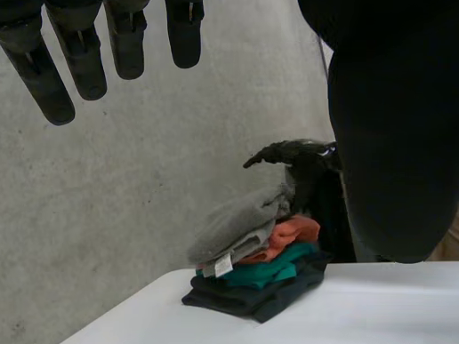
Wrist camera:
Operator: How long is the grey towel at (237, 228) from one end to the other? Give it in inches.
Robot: 8.4 in
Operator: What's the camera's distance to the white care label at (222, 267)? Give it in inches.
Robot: 24.3 in
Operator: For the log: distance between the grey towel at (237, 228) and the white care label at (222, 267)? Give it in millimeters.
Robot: 81 mm
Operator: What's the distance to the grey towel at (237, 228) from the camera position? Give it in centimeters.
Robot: 58.3 cm
